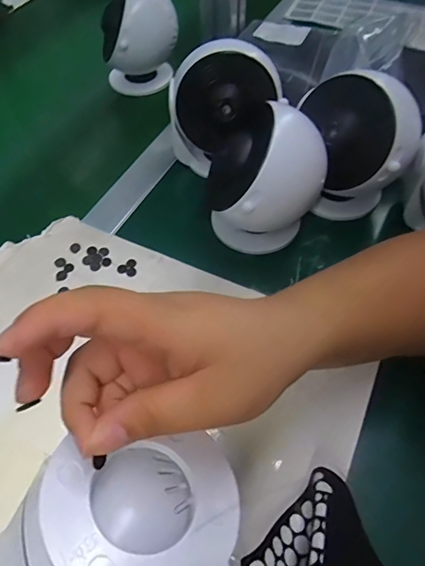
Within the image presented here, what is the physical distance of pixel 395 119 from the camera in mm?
374

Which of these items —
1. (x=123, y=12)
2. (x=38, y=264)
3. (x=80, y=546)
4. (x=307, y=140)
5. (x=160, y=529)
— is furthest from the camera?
(x=123, y=12)

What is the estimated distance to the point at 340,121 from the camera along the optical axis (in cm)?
38.6

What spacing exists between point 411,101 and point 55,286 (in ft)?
1.140

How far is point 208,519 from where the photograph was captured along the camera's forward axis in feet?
0.666

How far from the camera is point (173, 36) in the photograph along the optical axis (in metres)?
0.545

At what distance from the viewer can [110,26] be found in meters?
0.517

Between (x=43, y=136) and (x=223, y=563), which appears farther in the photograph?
(x=43, y=136)

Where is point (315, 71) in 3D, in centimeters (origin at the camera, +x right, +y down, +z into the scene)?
(11.0, -22.7, 47.6)

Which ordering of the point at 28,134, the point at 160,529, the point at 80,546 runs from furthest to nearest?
the point at 28,134, the point at 160,529, the point at 80,546

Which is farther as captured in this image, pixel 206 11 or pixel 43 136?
pixel 43 136

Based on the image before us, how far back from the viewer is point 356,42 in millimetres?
465

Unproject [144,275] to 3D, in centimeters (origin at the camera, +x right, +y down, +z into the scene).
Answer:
(-6.4, -0.8, 41.5)

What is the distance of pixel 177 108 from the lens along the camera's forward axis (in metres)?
0.430

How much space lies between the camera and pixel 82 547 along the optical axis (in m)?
0.179

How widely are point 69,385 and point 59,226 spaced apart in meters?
0.279

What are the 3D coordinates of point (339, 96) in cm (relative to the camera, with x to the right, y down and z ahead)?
(10.9, -16.0, 38.4)

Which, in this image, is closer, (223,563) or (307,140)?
(223,563)

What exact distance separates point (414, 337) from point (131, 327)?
0.187 m

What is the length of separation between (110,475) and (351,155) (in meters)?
0.312

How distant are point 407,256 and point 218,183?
185mm

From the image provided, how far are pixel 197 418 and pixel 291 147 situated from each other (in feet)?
0.776

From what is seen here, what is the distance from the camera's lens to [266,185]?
1.131 ft
